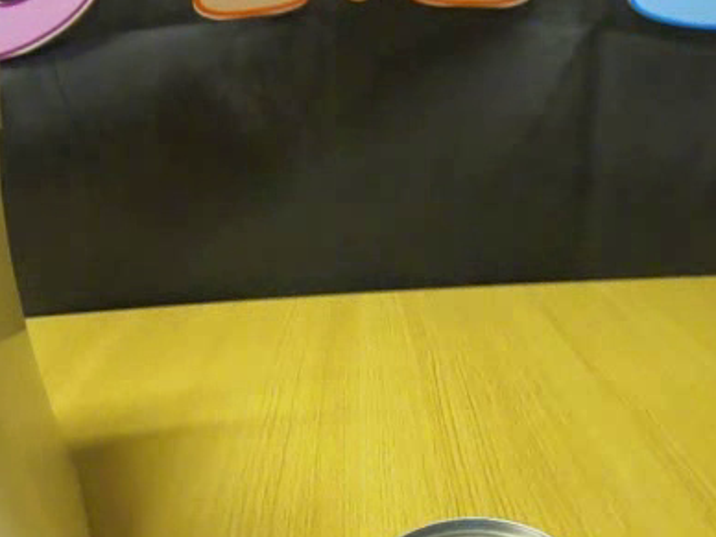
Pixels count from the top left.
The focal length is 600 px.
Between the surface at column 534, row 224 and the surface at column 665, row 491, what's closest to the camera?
The surface at column 665, row 491.
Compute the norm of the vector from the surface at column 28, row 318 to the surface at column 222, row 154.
34.1 cm.
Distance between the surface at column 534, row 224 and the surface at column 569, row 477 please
36.8 cm.
